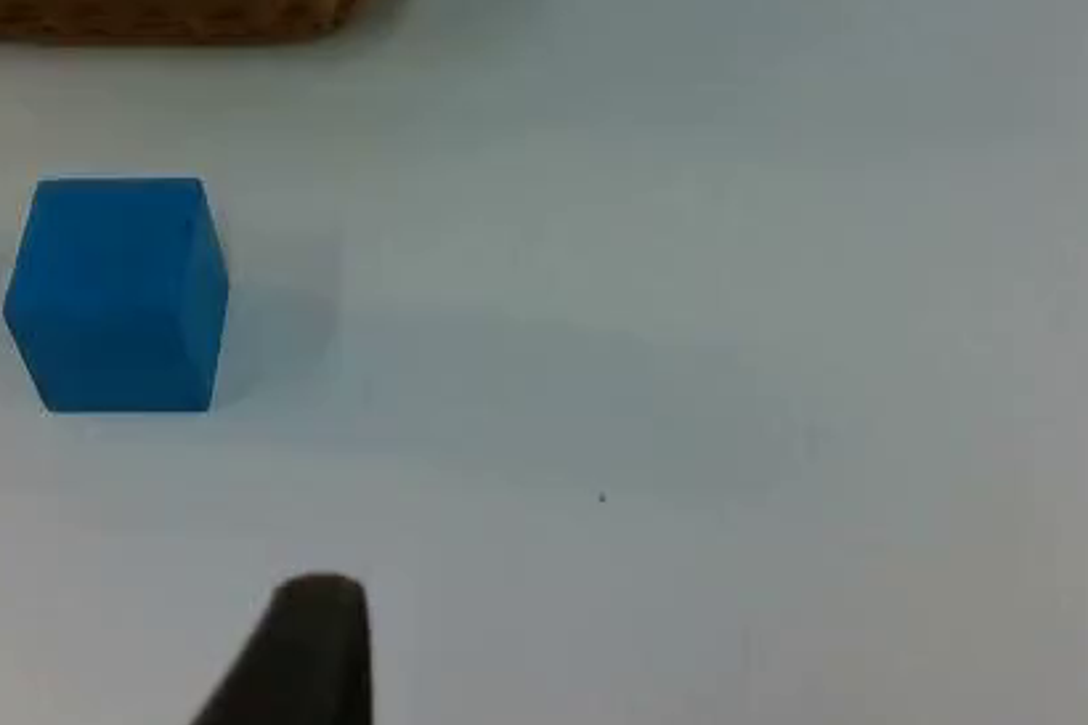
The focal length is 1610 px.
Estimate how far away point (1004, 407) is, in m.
0.454
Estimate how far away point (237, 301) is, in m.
0.501
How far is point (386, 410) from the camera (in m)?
0.470
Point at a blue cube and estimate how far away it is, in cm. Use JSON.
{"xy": [118, 285], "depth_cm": 44.4}
